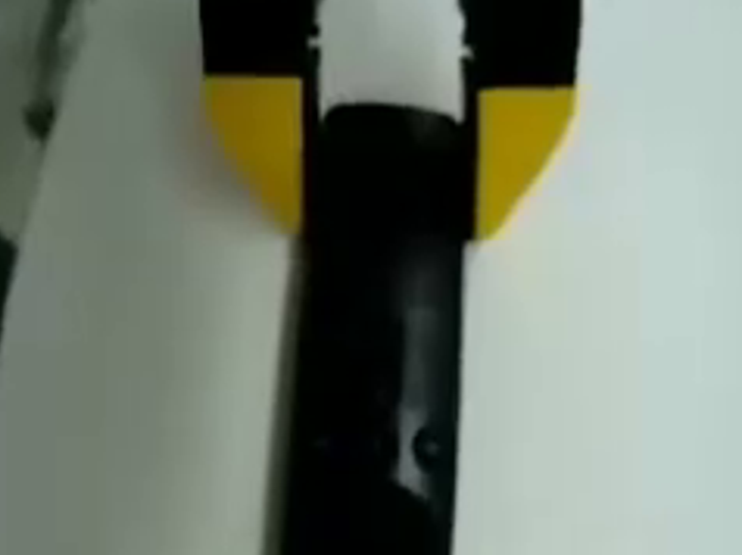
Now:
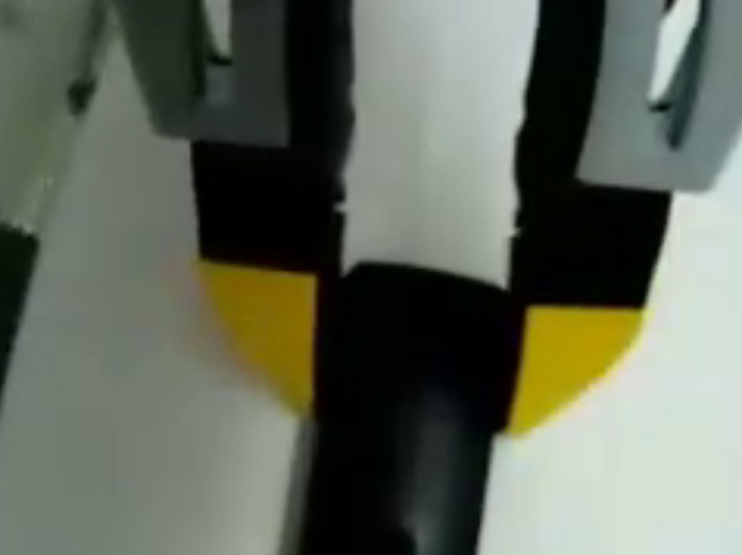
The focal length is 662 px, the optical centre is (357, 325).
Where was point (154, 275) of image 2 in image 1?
[151, 133]
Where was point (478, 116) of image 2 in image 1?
out of view
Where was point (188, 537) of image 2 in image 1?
[191, 349]
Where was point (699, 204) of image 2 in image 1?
[623, 49]
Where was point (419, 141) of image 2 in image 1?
[374, 14]
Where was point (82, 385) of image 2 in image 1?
[87, 229]
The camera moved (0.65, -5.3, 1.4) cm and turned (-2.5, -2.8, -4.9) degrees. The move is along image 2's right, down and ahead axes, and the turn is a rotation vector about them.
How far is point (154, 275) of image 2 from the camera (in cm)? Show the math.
Match in image 1: (151, 133)
Lens distortion: too large to triangulate
Depth ~ 15.8 cm
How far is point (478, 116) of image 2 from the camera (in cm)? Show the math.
Match in image 1: out of view, so can't triangulate
Depth ~ 16.5 cm
